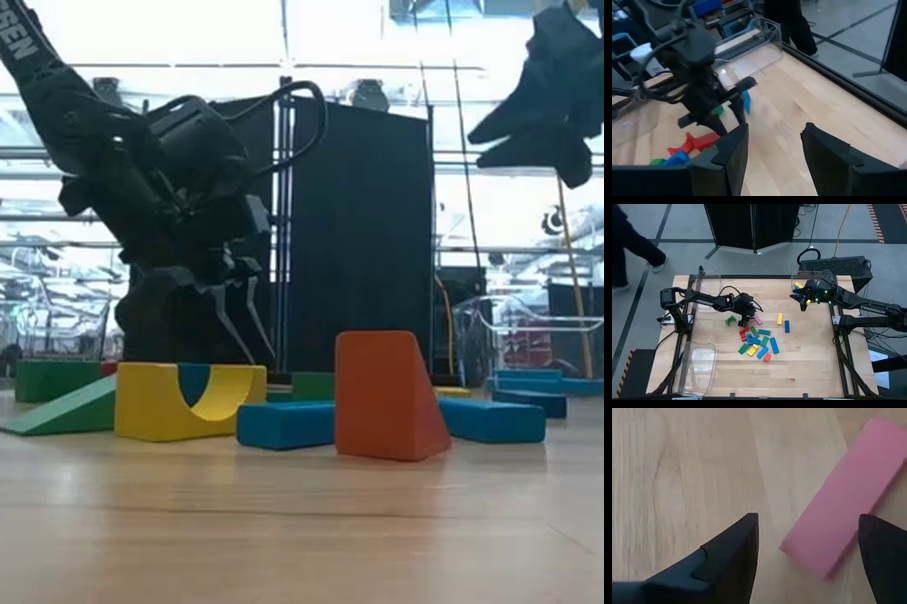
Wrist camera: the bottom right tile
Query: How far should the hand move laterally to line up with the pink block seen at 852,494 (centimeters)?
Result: Right 1.9 centimeters.
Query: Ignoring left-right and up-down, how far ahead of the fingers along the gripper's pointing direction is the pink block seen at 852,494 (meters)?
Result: ~0.015 meters.
